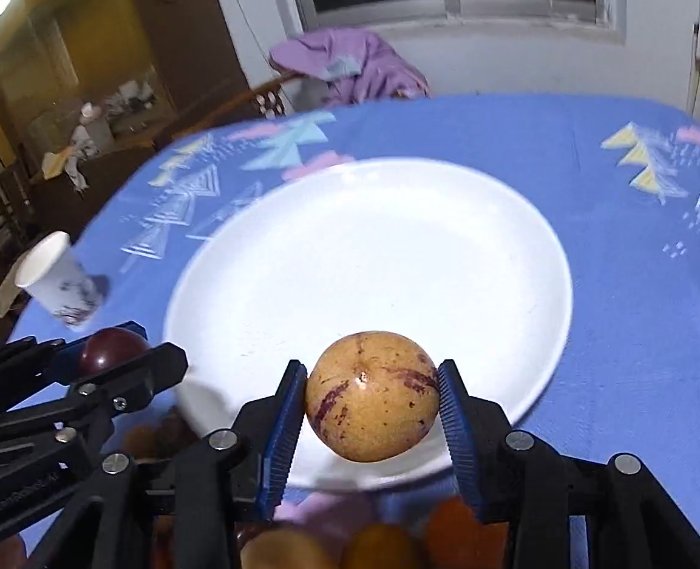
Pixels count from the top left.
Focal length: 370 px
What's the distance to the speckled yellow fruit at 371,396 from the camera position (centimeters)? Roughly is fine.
It's 10cm away.
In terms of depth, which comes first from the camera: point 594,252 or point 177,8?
It's point 594,252.
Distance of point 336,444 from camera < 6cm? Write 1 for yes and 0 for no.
0
